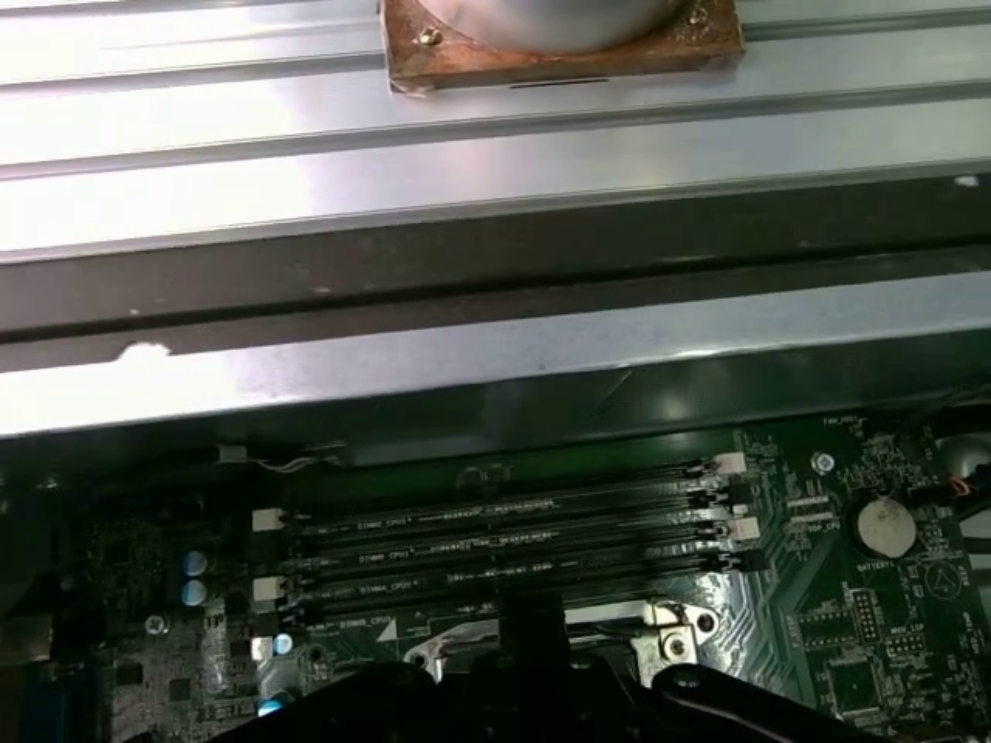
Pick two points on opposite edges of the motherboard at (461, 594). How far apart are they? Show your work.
Actual size ≈ 29.1 cm
Edges: (105, 612), (968, 569)
Apparent size = sqrt((968 - 105)^2 + (612 - 569)^2) = 864 px
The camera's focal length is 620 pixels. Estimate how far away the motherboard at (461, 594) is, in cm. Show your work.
Distance = focal length * actual size / apparent size = 620 * 29.1 / 864 = 20.9 cm
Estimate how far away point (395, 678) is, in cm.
10.1
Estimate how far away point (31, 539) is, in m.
0.15
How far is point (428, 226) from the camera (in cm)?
6.7
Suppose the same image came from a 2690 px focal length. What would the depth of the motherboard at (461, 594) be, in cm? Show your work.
Distance = focal length * actual size / apparent size = 2690 * 29.1 / 864 = 90.6 cm
